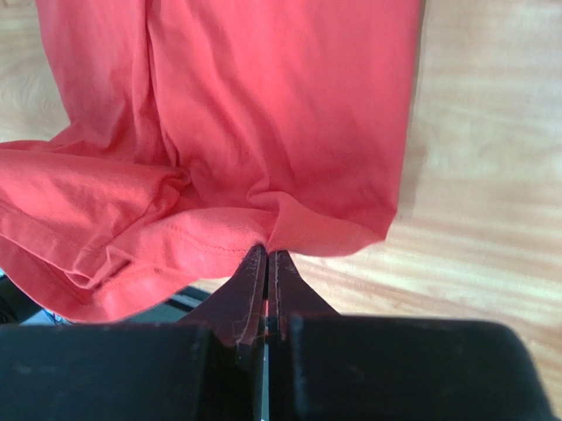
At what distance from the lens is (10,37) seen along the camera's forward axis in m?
0.336

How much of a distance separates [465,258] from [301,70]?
15.3 cm

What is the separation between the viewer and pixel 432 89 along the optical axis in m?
0.203

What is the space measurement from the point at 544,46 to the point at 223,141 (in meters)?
0.181

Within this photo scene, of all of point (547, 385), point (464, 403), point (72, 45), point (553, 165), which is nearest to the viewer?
point (464, 403)

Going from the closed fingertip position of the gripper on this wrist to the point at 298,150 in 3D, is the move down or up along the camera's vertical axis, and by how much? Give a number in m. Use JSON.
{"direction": "up", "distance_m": 0.055}

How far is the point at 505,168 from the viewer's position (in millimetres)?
205

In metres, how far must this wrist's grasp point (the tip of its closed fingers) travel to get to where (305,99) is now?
0.118

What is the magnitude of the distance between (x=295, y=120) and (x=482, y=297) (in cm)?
16.3

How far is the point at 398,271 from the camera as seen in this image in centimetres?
26.3

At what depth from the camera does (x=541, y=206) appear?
205 millimetres

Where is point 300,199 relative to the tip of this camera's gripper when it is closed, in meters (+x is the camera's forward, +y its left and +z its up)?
(0.097, -0.019, 0.024)

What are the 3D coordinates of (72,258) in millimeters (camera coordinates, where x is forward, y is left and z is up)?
(239, 136, -31)

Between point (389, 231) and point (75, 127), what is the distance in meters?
0.268

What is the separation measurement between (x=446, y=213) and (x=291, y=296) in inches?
6.71

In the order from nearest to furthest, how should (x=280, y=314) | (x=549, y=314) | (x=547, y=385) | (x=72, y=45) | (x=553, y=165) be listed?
(x=280, y=314), (x=553, y=165), (x=549, y=314), (x=547, y=385), (x=72, y=45)

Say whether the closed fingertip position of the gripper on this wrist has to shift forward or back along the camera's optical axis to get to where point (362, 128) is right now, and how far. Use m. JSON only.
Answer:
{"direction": "forward", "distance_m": 0.074}

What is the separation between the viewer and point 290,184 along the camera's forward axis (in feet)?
0.813

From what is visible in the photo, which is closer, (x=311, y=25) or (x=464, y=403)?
(x=464, y=403)

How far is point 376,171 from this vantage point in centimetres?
23.0

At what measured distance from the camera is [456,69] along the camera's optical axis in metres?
0.194

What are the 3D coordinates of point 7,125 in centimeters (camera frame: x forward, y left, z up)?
(40.1, 30.3, 9.4)

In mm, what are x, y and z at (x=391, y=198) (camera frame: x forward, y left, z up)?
(233, -67, 7)

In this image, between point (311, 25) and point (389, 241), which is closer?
point (311, 25)

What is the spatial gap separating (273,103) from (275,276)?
15.8 centimetres

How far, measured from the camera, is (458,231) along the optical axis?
0.232m
